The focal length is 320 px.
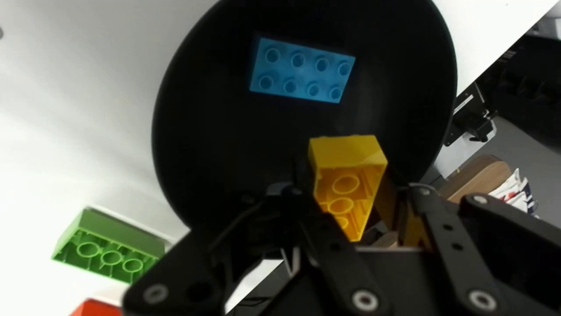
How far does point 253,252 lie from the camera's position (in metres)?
0.118

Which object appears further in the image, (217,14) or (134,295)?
(217,14)

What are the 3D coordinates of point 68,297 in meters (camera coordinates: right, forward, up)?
(-0.170, 0.256, -0.110)

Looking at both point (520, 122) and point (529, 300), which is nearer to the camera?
point (529, 300)

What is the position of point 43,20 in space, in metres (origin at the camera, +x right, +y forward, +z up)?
(-0.121, 0.163, 0.070)

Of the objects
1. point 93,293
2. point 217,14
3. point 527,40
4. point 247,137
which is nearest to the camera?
point 217,14

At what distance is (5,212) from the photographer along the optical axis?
0.207 metres

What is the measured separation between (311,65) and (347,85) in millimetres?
39

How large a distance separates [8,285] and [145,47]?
0.667 ft

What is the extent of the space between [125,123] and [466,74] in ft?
0.864

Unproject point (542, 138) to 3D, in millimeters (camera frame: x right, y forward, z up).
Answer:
(860, 1061, 67)

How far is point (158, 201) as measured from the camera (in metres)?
0.237

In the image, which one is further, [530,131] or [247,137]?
[530,131]

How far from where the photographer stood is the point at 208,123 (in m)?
0.206

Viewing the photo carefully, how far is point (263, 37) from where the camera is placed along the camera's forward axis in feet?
0.594

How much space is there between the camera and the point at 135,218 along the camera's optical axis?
23.8 centimetres

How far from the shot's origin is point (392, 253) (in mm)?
95

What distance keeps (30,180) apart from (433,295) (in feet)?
0.758

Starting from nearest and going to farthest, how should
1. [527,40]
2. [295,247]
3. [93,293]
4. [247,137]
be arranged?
[295,247]
[247,137]
[93,293]
[527,40]

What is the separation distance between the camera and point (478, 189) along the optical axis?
0.489 meters

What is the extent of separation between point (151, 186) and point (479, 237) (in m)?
0.199

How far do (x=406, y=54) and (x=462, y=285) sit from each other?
0.149 m

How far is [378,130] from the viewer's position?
0.745 feet
